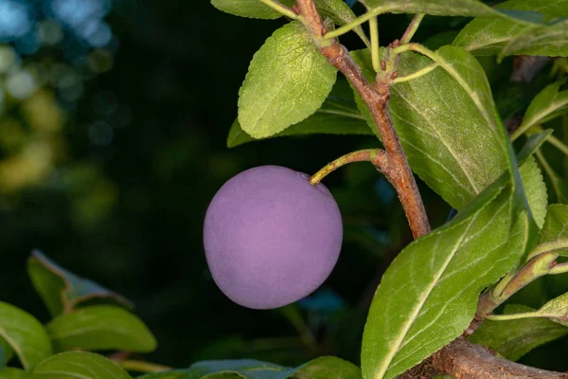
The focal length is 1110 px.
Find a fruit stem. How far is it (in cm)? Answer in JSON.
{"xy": [351, 158], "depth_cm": 33.4}
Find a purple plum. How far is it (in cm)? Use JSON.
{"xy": [272, 236], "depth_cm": 33.7}
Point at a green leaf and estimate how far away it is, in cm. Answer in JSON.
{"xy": [446, 124], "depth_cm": 34.1}
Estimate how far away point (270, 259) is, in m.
0.34
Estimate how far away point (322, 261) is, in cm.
34.4
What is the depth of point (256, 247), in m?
0.34
